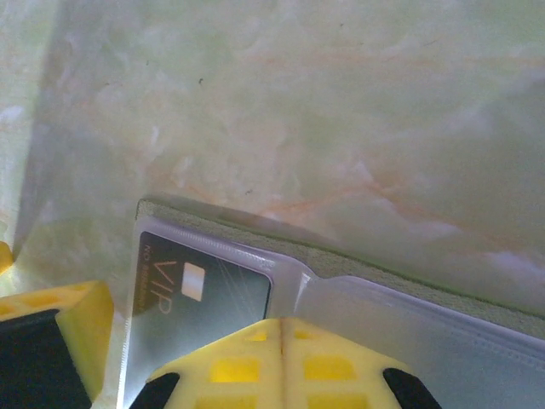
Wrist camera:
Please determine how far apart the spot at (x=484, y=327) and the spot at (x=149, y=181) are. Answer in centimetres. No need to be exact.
12
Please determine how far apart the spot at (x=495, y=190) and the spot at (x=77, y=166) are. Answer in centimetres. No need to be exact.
16
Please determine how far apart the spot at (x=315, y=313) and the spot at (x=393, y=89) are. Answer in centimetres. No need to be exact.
7
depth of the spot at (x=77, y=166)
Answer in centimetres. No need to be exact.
15
